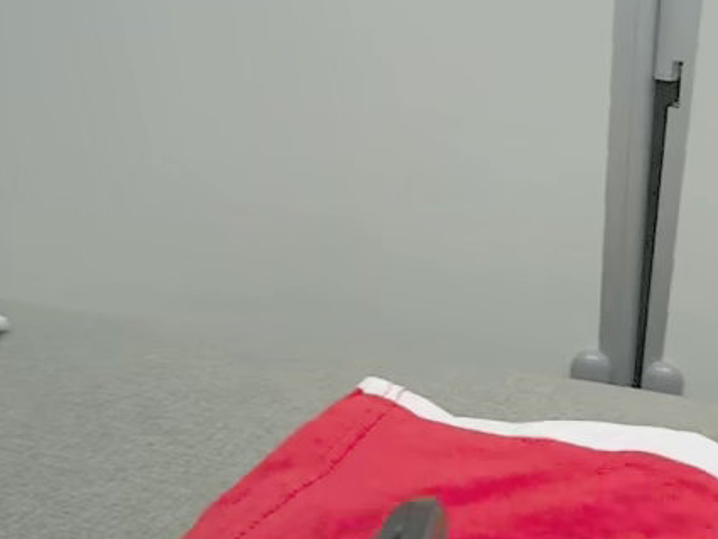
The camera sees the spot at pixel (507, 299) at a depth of 31.4 inches.
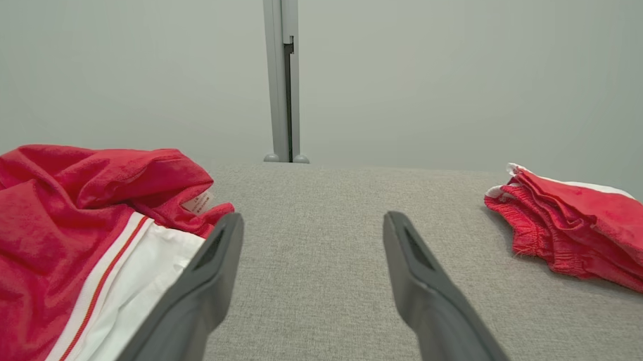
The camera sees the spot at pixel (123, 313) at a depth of 9.1 inches.
